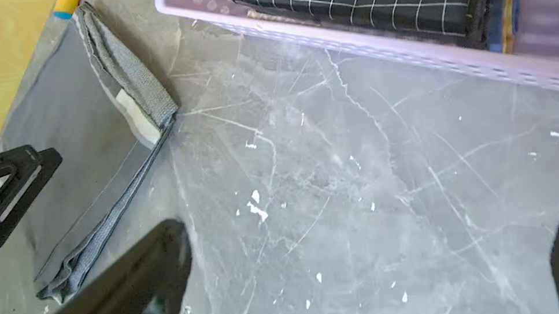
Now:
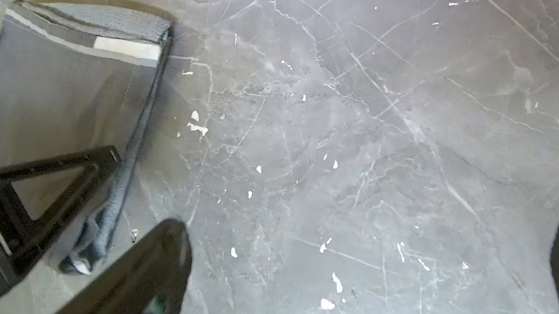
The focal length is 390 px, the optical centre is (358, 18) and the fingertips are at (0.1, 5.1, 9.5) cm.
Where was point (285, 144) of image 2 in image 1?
[350, 256]
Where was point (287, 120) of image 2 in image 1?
[352, 228]
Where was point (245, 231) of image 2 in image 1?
out of view
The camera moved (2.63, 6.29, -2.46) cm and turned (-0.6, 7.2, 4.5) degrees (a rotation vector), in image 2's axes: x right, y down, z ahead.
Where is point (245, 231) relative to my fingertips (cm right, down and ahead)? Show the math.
Same point in image 1: out of view, so can't triangulate
Depth: about 28.1 cm
Right of the camera: about -8.2 cm
Down from the camera: about 14.4 cm
Offset = (right, down, depth) - fingertips = (-8.2, 14.4, 28.1) - (0.1, 5.1, 9.5) = (-8.3, 9.3, 18.6) cm
Between the fingers? no
